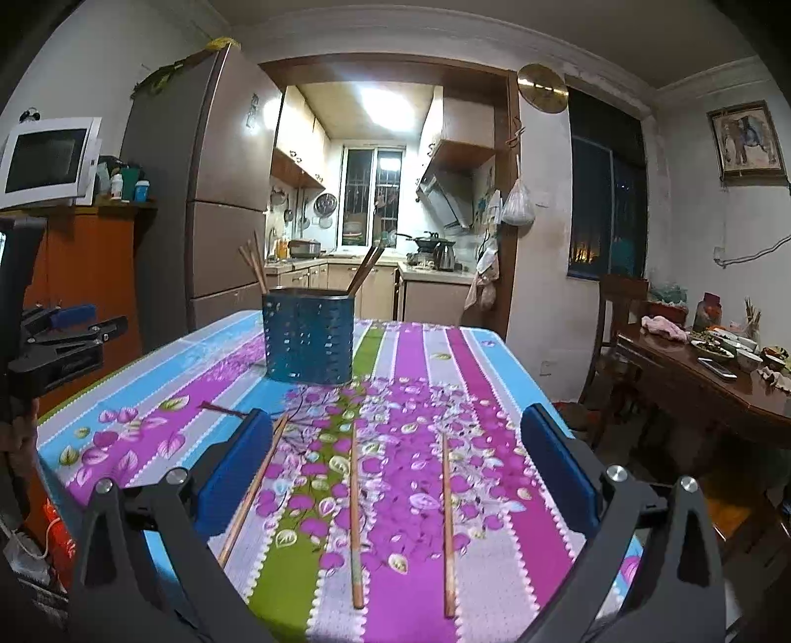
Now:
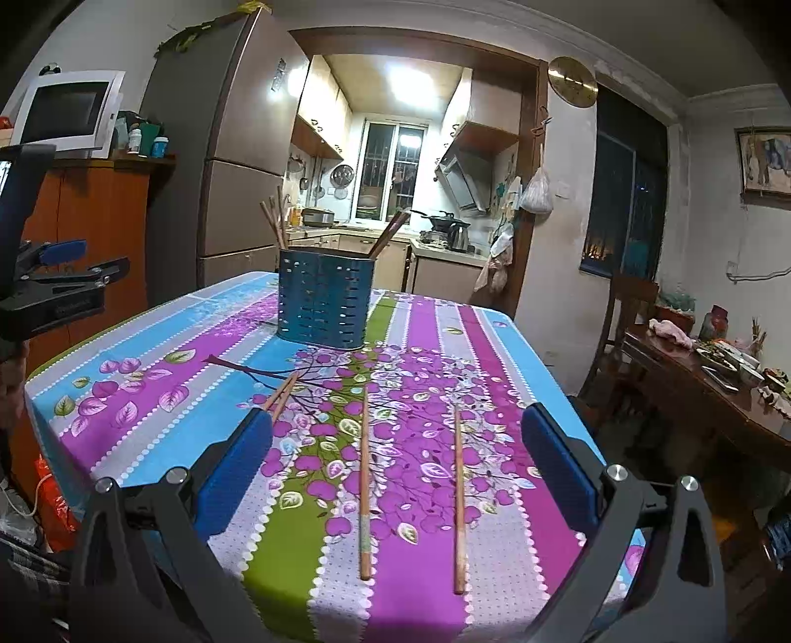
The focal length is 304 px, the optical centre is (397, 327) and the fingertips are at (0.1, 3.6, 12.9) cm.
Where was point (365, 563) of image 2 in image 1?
[358, 594]
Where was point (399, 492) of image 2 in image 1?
[389, 525]
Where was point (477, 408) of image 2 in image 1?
[465, 434]
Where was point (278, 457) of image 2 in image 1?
[272, 498]
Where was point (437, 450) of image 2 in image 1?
[425, 481]
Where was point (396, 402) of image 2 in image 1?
[384, 435]
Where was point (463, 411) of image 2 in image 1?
[452, 439]
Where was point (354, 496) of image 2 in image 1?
[346, 531]
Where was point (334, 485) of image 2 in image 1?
[326, 522]
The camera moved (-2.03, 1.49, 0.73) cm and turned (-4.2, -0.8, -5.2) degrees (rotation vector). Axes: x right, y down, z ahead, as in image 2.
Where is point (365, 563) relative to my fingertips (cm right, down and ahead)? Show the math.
In image 1: (358, 594)
Lens distortion: too large to triangulate
Estimated depth ≈ 15.3 cm
Right of the camera ≈ -2.1 cm
Down from the camera ≈ 15.4 cm
From the fingertips = (right, down, depth) - fingertips = (-2.1, 15.4, 15.3) - (0.1, 3.6, 12.9) = (-2.2, 11.8, 2.4) cm
Between the fingers? no
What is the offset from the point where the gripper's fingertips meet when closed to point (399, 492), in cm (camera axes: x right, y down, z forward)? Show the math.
In image 1: (389, 525)
Lens distortion: too large to triangulate
Estimated depth ≈ 22.4 cm
Right of the camera ≈ 0.2 cm
Down from the camera ≈ 13.6 cm
From the fingertips = (right, down, depth) - fingertips = (0.2, 13.6, 22.4) - (0.1, 3.6, 12.9) = (0.1, 10.0, 9.5) cm
Between the fingers? no
